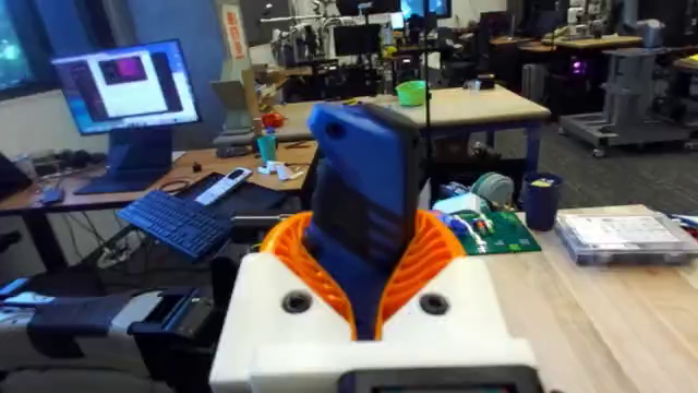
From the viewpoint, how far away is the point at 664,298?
1.943 feet

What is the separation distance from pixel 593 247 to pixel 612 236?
2.14 inches

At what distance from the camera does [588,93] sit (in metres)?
3.905

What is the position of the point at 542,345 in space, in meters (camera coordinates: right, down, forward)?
(0.254, 0.209, 0.537)

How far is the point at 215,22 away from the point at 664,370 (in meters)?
2.407

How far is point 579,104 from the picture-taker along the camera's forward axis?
3.955 metres

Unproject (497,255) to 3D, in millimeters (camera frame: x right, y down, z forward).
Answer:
(266, 121, 738)

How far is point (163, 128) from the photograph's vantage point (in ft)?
5.740

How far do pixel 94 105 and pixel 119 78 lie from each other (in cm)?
18.1

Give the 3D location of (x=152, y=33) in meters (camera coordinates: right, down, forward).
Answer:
(-1.158, -0.905, 2.288)

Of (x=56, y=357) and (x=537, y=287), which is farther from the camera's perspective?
(x=537, y=287)

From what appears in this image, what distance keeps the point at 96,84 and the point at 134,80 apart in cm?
17.2

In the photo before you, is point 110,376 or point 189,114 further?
point 189,114

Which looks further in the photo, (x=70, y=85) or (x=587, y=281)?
(x=70, y=85)

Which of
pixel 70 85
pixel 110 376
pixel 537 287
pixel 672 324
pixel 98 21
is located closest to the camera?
pixel 110 376

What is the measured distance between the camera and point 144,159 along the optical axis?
1.777m

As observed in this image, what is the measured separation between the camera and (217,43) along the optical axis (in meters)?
2.284

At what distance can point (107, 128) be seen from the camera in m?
1.750

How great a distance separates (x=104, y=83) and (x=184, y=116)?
13.97 inches

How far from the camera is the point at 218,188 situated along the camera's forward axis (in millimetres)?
1187

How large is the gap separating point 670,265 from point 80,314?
83.2 centimetres

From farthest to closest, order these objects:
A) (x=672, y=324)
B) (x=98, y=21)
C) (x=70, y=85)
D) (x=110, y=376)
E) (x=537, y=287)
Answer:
(x=98, y=21), (x=70, y=85), (x=537, y=287), (x=672, y=324), (x=110, y=376)

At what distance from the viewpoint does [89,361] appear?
0.375 meters
